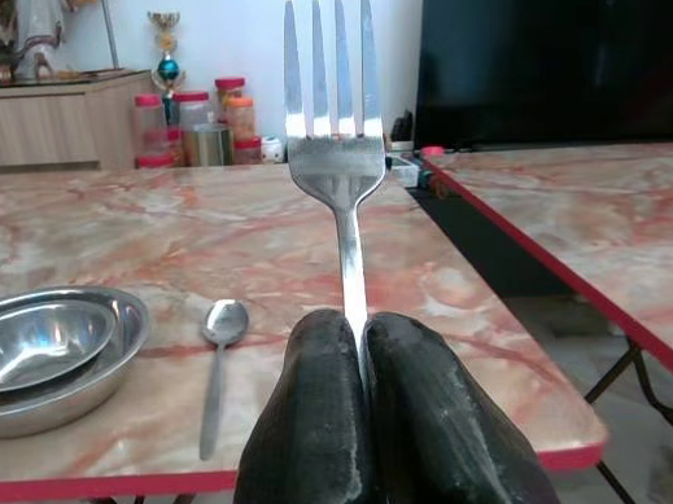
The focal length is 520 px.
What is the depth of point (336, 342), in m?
0.082
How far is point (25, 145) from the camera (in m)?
1.189
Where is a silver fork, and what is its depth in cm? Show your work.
Position in the image: (339, 170)
Edges: (292, 177), (384, 169)
Apparent size = sqrt((384 - 292)^2 + (177 - 169)^2) = 92 px
Physical size ≈ 2.3 cm
Distance = focal length * physical size / apparent size = 520 * 2.3 / 92 = 13.0 cm
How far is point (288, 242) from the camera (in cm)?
67.4
